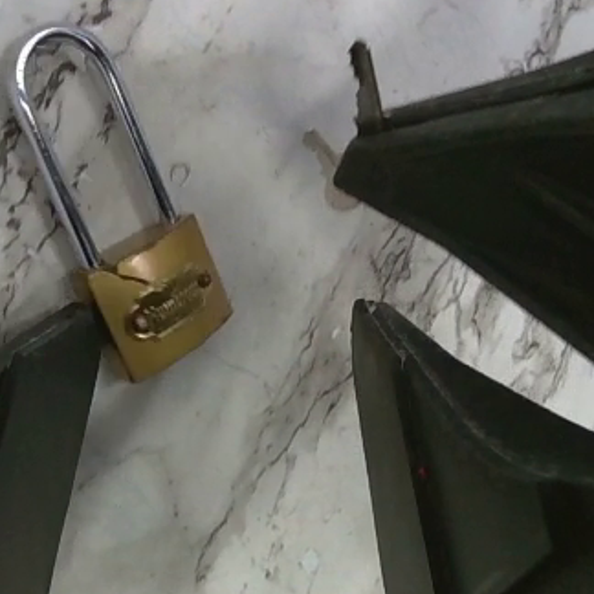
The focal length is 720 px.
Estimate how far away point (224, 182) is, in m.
0.178
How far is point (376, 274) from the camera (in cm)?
21.7
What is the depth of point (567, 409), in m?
0.301
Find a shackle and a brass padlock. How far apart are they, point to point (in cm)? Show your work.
Shackle: pixel (55, 35), depth ~ 14.8 cm
Brass padlock: pixel (158, 292), depth ~ 15.1 cm
Gap across the image ~ 5.7 cm
Depth gap = 15.1 - 14.8 = 0.3 cm
Straight-line distance = sqrt(gap across the image**2 + depth gap**2) = sqrt(5.7**2 + 0.3**2) = 5.7 cm
